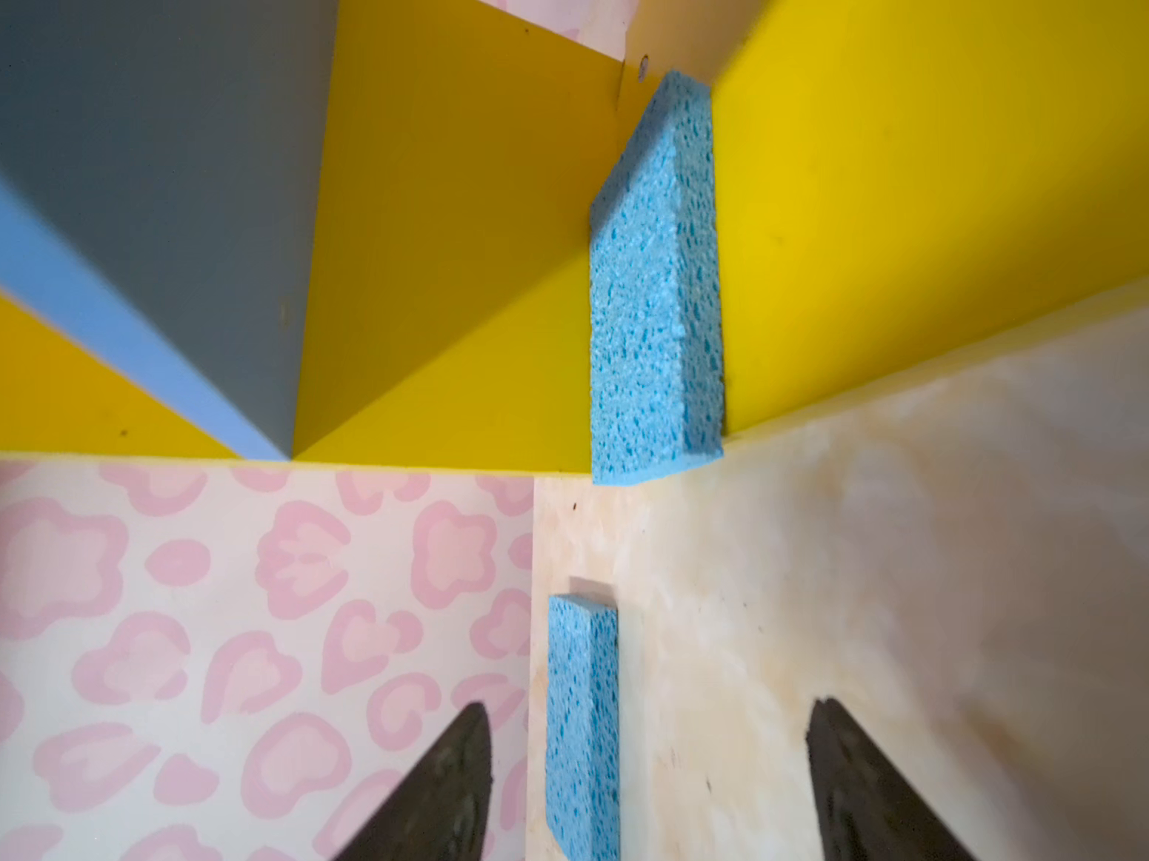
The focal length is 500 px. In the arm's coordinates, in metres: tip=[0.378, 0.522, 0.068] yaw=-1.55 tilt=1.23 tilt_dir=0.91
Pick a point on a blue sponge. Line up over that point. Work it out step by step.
Blue sponge: at (658, 386)
Spot straight below the gripper: (859, 691)
Offset right in the image: about -0.044 m
Offset up in the image: about 0.077 m
Image right, in the arm's axes = (cos(yaw), sin(yaw)) = (cos(-1.55), sin(-1.55)) = (0.021, -1.000)
Image up, in the arm's axes = (-sin(yaw), cos(yaw)) = (1.000, 0.021)
Move = offset right * image right + offset up * image up = -0.044 * (0.021, -1.000) + 0.077 * (1.000, 0.021) = (0.076, 0.046) m
Goal = tip + move = (0.378, 0.522) + (0.076, 0.046) = (0.454, 0.568) m
Distance to move = sqrt(0.076^2 + 0.046^2) = 0.089 m
Lined up before the move (within 0.02 m)? 0.089 >= 0.02, so no
